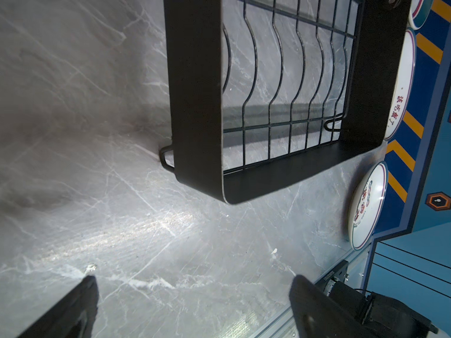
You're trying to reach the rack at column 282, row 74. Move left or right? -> right
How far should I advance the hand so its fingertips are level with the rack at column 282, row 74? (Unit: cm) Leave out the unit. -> 18.0
